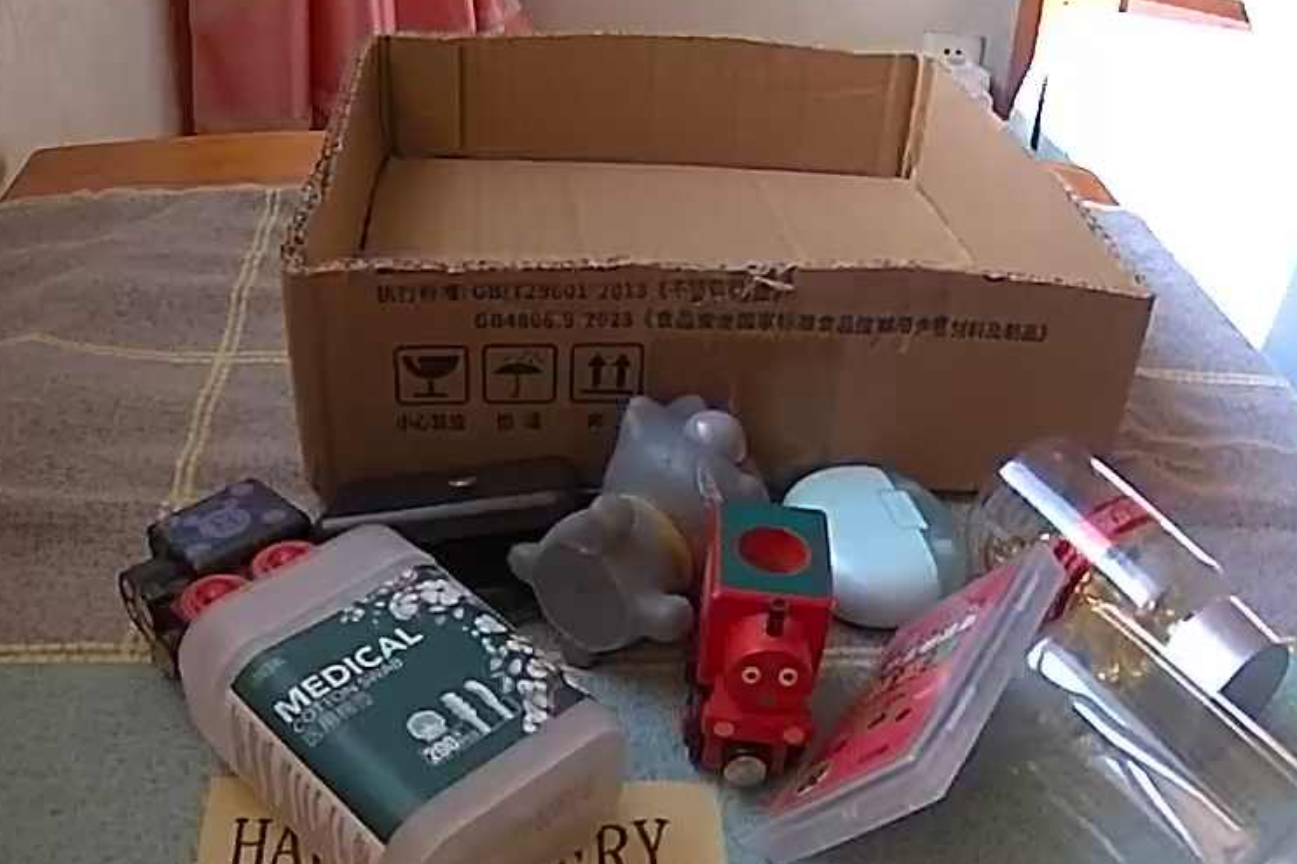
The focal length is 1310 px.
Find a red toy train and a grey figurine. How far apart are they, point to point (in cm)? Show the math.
Red toy train: pixel (761, 578), depth ≈ 28.5 cm
Grey figurine: pixel (617, 562), depth ≈ 30.8 cm
Gap across the image ≈ 3.0 cm
Depth gap = 30.8 − 28.5 = 2.3 cm
Distance = √(gap across the image² + depth gap²) = √(3.0² + 2.3²) = 3.8 cm
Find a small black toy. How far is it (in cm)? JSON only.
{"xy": [210, 547], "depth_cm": 33.0}
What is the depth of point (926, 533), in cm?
34.0
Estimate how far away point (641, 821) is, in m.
0.296
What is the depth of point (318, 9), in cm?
96.7
